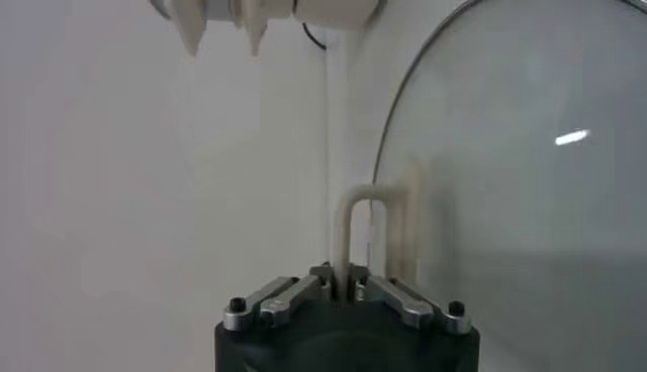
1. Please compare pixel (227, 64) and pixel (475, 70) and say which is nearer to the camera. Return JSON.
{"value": "pixel (475, 70)"}
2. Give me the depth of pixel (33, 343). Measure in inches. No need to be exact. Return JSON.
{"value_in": 19}
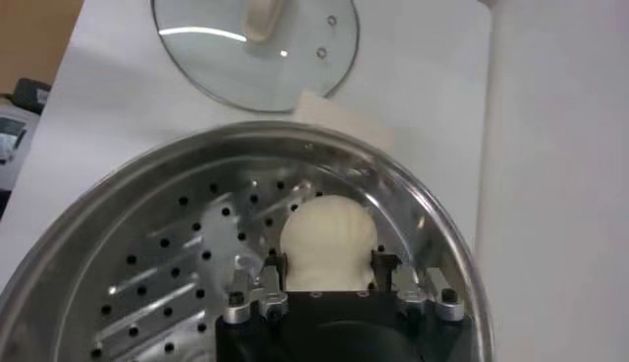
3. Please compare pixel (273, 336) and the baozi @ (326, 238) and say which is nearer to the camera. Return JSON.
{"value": "pixel (273, 336)"}
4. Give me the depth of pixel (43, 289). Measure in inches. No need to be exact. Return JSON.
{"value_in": 7}
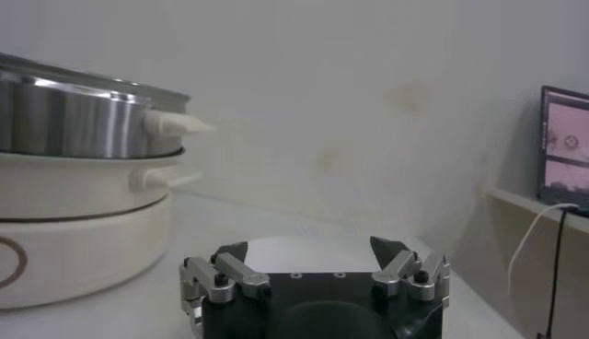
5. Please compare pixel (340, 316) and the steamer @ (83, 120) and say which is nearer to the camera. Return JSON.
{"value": "pixel (340, 316)"}
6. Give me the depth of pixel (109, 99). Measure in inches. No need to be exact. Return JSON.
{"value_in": 11}
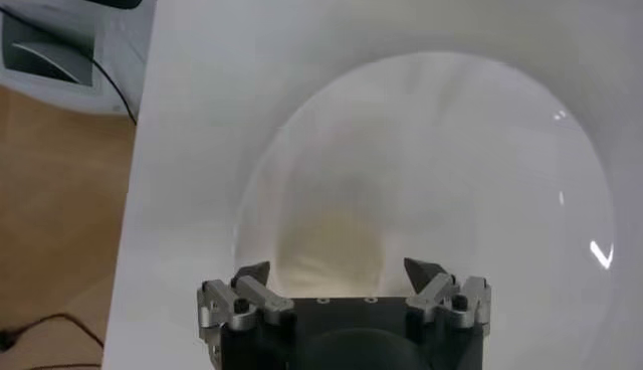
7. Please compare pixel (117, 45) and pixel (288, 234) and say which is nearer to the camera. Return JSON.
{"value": "pixel (288, 234)"}
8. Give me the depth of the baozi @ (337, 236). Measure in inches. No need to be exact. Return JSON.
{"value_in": 10}
